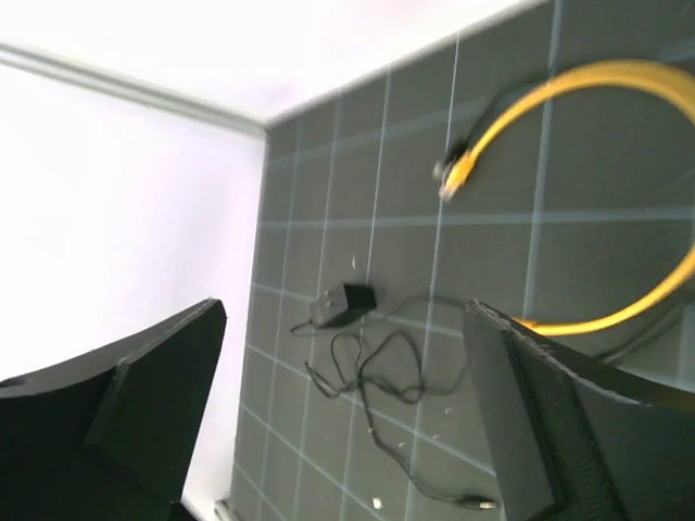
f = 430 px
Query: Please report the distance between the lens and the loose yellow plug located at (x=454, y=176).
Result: 39.8 centimetres
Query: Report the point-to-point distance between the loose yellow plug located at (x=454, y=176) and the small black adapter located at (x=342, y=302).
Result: 18.1 centimetres
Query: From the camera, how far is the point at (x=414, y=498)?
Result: 42.1 centimetres
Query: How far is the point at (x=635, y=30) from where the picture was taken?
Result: 29.7 centimetres
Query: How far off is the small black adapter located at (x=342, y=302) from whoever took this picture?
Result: 47.5 centimetres
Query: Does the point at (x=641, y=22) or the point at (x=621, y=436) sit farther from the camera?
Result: the point at (x=641, y=22)
